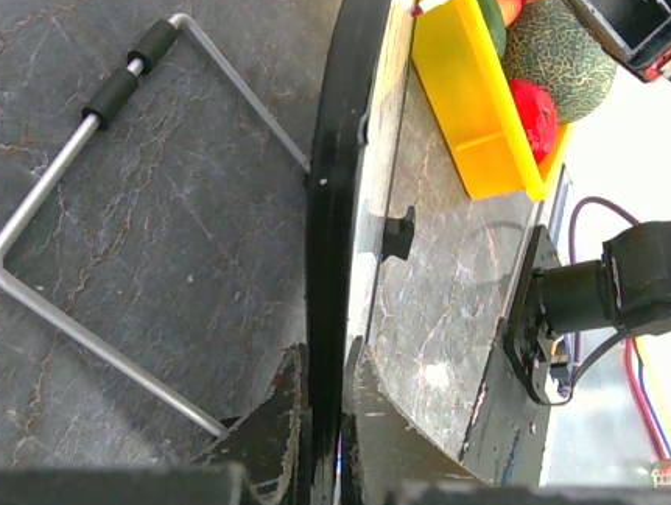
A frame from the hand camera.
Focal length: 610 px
So which is further, the surface at <215, 287> or the surface at <385, 365>?
1: the surface at <215, 287>
2: the surface at <385, 365>
Answer:
2: the surface at <385, 365>
The surface at <187, 7> — depth?
1: 28 centimetres
2: 54 centimetres
Answer:
1: 28 centimetres
need distance the surface at <220, 113> to the surface at <215, 287>
1: 8 centimetres
2: 13 centimetres
Answer:
1: 8 centimetres
Which is more close to camera, the surface at <464, 220> or the surface at <363, 100>?
1: the surface at <363, 100>
2: the surface at <464, 220>
Answer:
1: the surface at <363, 100>
Farther one, the surface at <94, 236> or the surface at <220, 113>?
1: the surface at <94, 236>
2: the surface at <220, 113>
Answer:
2: the surface at <220, 113>
Can you estimate how far the surface at <385, 365> is from the surface at <464, 220>?
1: 10 centimetres
2: 19 centimetres
Answer:
2: 19 centimetres
